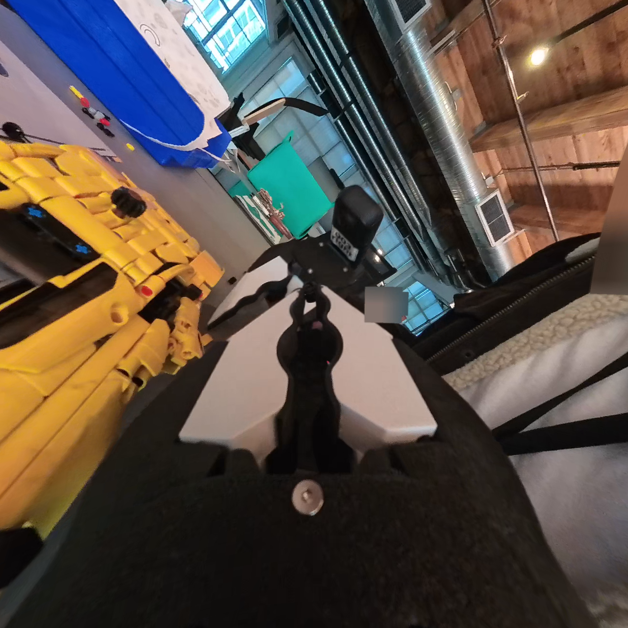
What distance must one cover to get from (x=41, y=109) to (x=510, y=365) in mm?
488

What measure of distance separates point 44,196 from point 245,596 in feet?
0.435

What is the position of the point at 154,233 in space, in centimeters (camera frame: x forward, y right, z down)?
(13.8, -8.4, -4.2)

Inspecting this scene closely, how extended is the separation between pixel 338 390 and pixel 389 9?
389.2 centimetres

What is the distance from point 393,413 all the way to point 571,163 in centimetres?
425.4

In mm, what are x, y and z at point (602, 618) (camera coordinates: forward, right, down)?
(128, 140, 148)

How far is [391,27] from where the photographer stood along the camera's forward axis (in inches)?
104.99

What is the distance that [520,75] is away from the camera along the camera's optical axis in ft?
9.080

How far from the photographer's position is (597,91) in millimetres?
2285

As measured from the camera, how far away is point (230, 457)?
60mm

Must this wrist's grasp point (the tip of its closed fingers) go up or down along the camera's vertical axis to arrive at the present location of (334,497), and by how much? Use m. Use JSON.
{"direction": "down", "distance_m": 0.049}

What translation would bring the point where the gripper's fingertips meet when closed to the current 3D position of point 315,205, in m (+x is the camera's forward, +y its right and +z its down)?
(1.203, 0.008, -0.545)

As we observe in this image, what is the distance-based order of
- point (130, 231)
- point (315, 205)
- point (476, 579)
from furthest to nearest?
point (315, 205), point (130, 231), point (476, 579)

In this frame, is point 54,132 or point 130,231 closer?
point 130,231

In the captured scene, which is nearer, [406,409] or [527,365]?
[406,409]

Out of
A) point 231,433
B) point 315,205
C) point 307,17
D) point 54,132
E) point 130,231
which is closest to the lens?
point 231,433

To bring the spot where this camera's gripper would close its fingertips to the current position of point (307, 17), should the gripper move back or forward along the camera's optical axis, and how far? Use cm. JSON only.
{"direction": "forward", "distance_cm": 439.2}

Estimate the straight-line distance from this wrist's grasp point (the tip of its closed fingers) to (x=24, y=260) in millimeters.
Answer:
114

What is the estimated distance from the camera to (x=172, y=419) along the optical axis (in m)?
0.068

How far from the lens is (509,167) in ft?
11.844

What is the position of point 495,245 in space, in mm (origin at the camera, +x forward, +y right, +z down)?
(3654, 2520, -946)

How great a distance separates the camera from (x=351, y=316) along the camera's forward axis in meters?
0.107

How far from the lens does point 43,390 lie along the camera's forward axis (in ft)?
0.243

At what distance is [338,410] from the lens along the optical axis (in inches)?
2.80

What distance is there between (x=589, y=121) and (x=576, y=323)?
3204 mm

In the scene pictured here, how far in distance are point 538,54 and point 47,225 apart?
148.85 inches
